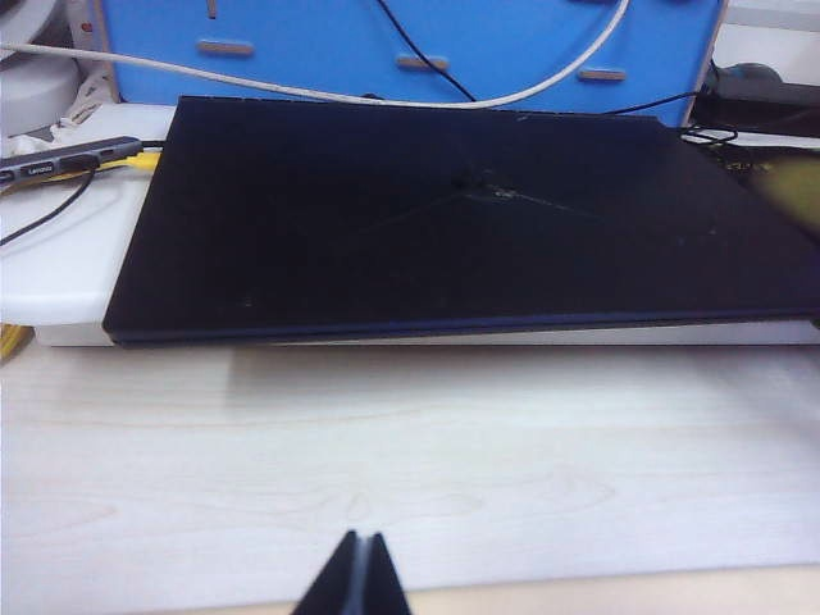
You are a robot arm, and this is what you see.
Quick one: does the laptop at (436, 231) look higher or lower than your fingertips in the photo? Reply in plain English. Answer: In the photo, the laptop at (436, 231) appears higher than the fingertips.
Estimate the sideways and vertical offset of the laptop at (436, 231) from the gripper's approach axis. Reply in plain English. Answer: Move the gripper 15 mm right and 31 mm down.
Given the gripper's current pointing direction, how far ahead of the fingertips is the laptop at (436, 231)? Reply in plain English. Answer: 216 mm.
